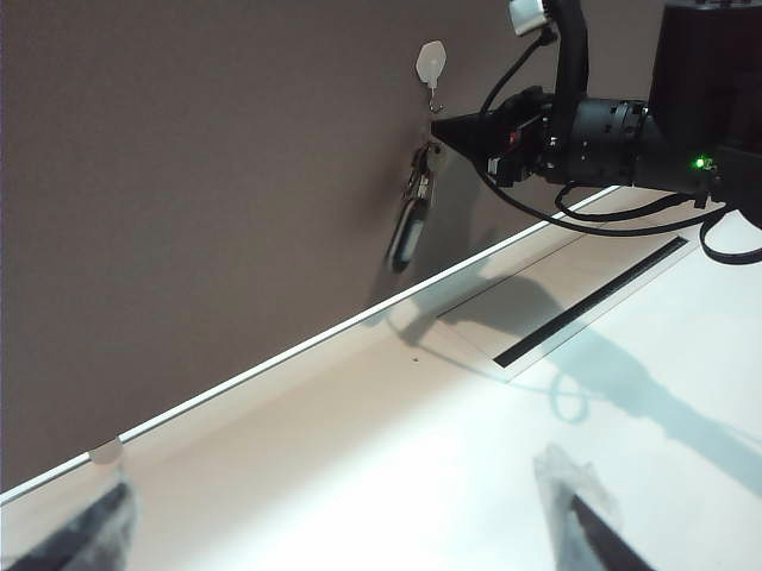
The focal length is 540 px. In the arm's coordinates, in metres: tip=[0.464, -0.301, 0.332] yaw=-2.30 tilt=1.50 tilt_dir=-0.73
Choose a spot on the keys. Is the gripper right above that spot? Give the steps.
Keys: at (407, 227)
Where the gripper would land: below the image
Offset right in the image ~ 0.019 m
Offset up in the image ~ 0.382 m
Image right, in the arm's axes = (cos(yaw), sin(yaw)) = (cos(-2.30), sin(-2.30)) = (-0.666, -0.746)
Image up, in the arm's axes = (-sin(yaw), cos(yaw)) = (0.746, -0.666)
Move = offset right * image right + offset up * image up = 0.019 * (-0.666, -0.746) + 0.382 * (0.746, -0.666) = (0.272, -0.269) m
Goal = tip + move = (0.464, -0.301) + (0.272, -0.269) = (0.736, -0.570) m
Length of the move = sqrt(0.272**2 + (-0.269)**2) = 0.383 m
Lined up (within 0.02 m)? 0.383 >= 0.02, so no
